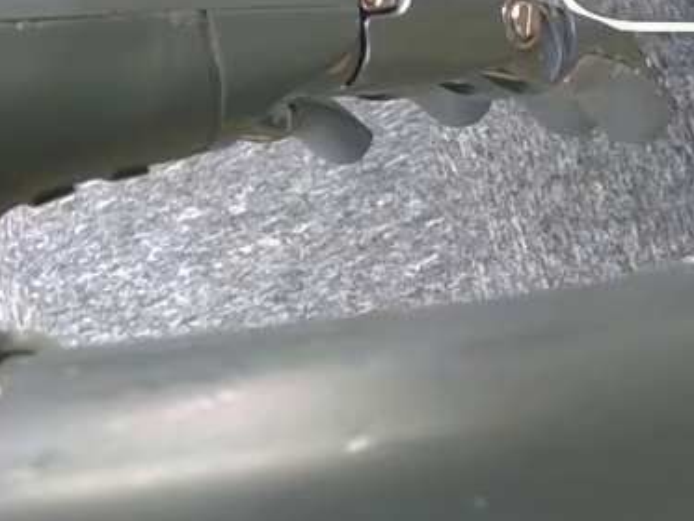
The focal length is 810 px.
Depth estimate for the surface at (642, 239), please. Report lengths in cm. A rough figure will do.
54 centimetres

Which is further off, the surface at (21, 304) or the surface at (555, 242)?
The surface at (21, 304)

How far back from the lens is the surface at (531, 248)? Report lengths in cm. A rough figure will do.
57 centimetres

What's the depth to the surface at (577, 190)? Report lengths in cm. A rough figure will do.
57 centimetres

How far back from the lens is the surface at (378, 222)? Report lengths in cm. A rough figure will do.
63 centimetres

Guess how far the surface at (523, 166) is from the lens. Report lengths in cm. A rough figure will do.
59 centimetres

